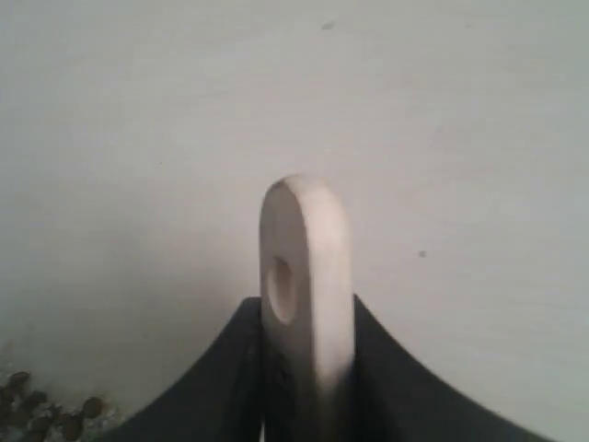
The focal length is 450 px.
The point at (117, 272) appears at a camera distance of 21.0 cm.
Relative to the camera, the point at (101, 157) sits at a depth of 22.8 cm.
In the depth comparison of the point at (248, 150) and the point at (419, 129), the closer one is the point at (419, 129).
